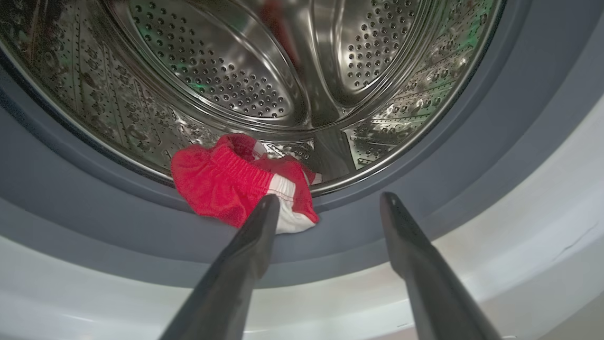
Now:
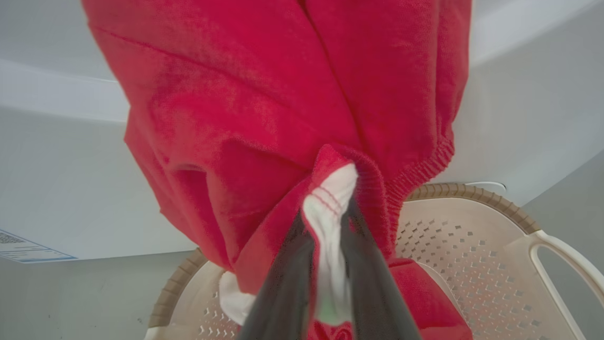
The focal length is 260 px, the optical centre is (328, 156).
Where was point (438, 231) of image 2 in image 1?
out of view
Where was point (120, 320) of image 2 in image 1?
out of view
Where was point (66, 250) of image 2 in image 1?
out of view
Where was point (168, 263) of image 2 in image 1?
out of view
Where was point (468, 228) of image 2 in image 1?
out of view
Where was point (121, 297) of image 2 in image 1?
out of view
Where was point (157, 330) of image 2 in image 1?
out of view
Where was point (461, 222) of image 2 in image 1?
out of view
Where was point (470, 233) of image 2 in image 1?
out of view
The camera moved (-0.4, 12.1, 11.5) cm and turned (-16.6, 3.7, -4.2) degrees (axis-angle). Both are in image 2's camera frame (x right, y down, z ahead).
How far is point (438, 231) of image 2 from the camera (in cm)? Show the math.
Match in image 1: out of view, so can't triangulate
Depth ≈ 25.3 cm
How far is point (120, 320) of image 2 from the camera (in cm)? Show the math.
Match in image 1: out of view, so can't triangulate
Depth ≈ 26.7 cm
